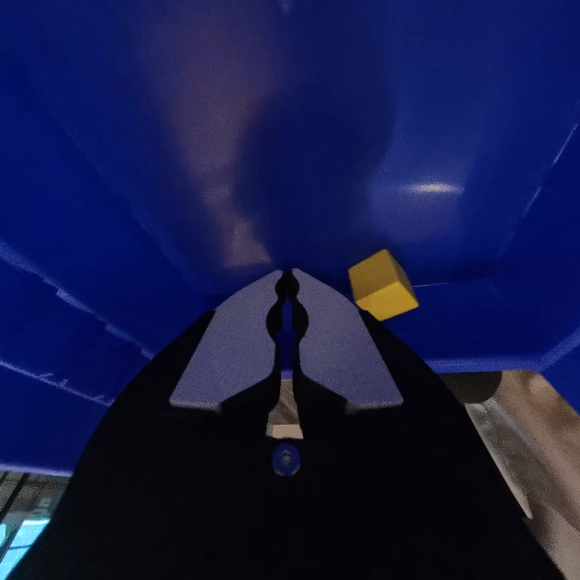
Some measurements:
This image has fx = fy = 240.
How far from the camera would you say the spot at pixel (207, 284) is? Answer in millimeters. roughly 158 millimeters
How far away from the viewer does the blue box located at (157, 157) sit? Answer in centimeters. roughly 10.0 centimeters
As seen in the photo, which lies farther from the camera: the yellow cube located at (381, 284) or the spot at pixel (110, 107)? the yellow cube located at (381, 284)
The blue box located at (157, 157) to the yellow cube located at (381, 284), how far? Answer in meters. roughly 0.114 meters
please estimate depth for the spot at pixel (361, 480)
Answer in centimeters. roughly 4.6 centimeters
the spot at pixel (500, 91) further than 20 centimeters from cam no
